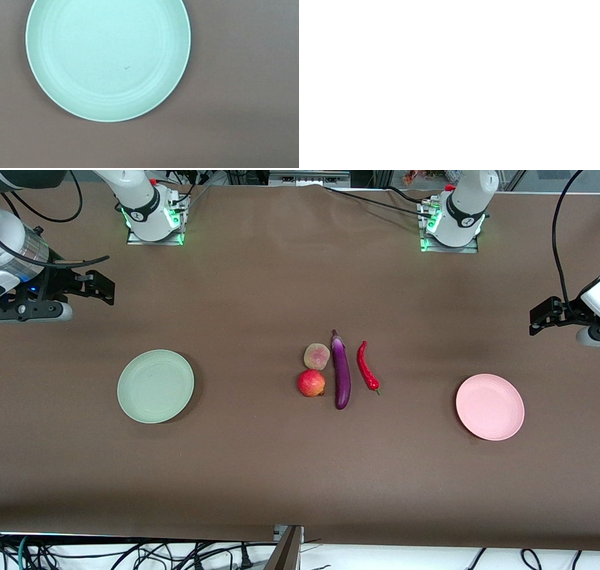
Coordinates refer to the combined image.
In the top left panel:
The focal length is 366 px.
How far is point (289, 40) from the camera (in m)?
0.515
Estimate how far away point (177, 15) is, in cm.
50.0
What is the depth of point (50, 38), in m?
0.512
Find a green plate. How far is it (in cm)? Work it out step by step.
Pixel: (107, 37)
Endpoints: (25, 38), (191, 38)
Span in pixels = 191 - 25 = 166 px
Actual span ≈ 22.9 cm
Distance from the camera = focal length · actual span / span in pixels = 366 · 22.9 / 166 = 50.5 cm
